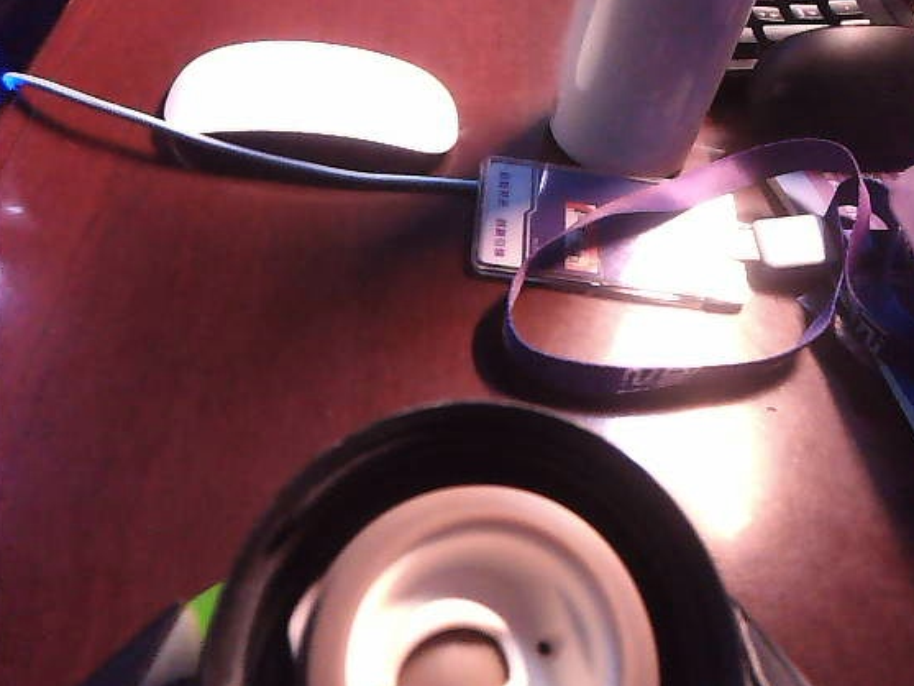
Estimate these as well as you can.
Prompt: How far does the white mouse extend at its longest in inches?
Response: The longest side of the white mouse is approximately 4.5 inches.

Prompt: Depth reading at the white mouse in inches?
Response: The white mouse lies at roughly 11.7 inches from the camera.

